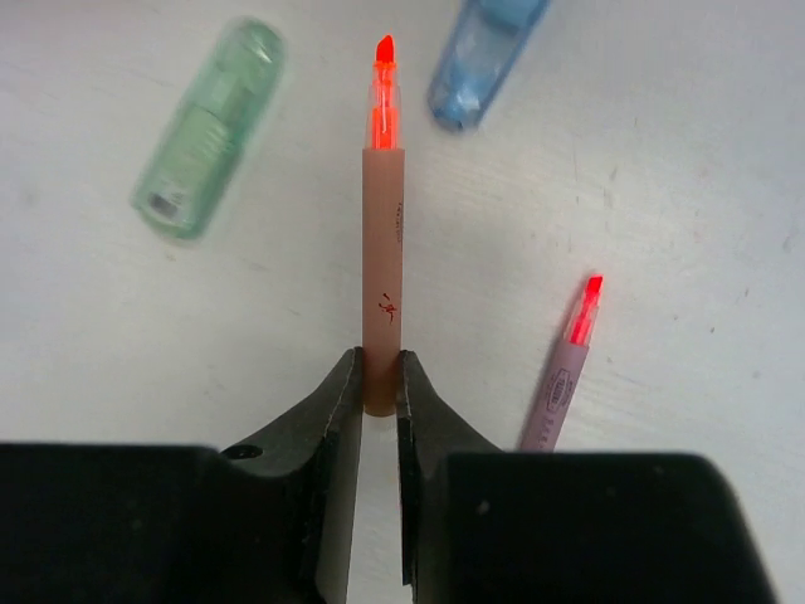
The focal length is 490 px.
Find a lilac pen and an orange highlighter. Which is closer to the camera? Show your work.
Lilac pen: at (549, 409), depth: about 18.8 cm
Orange highlighter: at (384, 157), depth: about 12.6 cm
Comparison: 12.6 < 18.8
Closer to the camera: orange highlighter
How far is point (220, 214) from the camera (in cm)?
19.7
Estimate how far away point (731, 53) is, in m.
0.165
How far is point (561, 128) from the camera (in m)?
0.176
